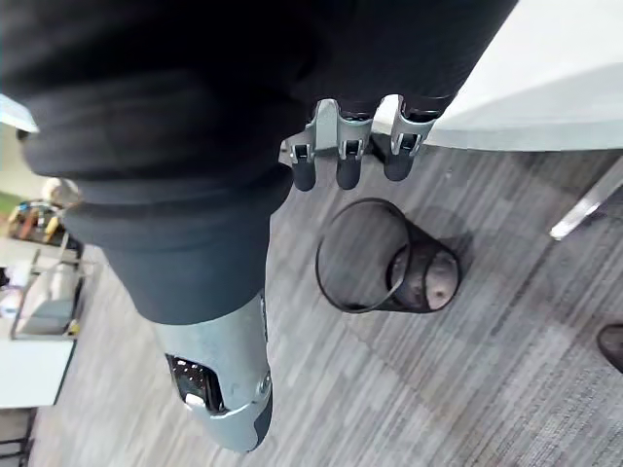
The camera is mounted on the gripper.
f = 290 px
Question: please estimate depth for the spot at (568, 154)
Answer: 56.8 centimeters

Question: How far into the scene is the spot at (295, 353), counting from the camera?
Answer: 94.2 centimeters

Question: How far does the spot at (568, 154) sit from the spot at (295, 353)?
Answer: 84.3 centimeters

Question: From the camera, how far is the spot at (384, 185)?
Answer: 85.8 centimeters

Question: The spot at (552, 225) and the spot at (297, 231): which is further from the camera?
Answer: the spot at (297, 231)

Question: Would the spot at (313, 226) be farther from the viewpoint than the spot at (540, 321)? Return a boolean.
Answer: true

